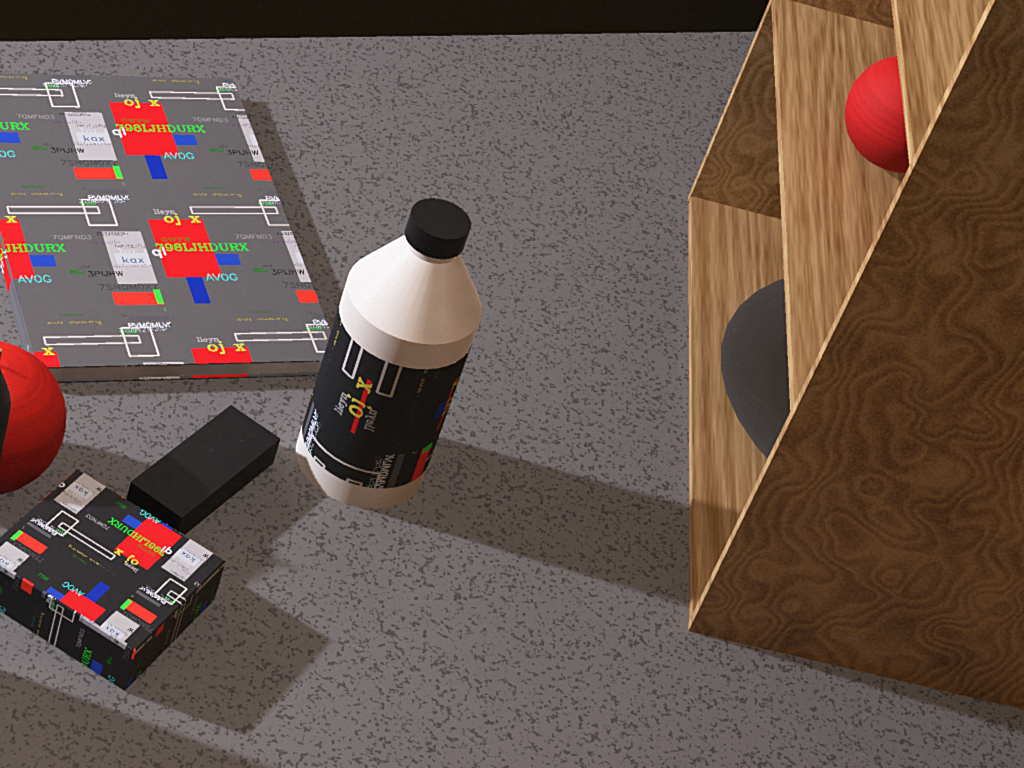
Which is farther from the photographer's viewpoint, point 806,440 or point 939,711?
point 939,711

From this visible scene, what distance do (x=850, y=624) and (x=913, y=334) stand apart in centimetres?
19.4

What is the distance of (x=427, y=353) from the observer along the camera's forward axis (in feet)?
4.031

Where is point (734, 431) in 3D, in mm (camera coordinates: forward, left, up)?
(1415, -124, -27)

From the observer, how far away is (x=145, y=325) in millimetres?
1335

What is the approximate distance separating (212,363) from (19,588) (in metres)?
0.206

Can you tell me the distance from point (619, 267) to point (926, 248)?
39.6 centimetres

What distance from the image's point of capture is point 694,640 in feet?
4.248

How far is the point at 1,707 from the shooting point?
1.142 metres

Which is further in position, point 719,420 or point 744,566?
point 719,420

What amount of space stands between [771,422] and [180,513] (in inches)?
14.01

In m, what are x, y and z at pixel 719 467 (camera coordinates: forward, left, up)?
(1.389, -0.114, -0.046)

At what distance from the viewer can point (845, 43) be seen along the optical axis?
1.452 metres

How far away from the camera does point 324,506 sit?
129.1 centimetres

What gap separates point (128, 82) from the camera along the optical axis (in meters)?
1.484

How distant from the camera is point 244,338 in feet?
4.427

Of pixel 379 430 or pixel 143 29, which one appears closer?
pixel 379 430
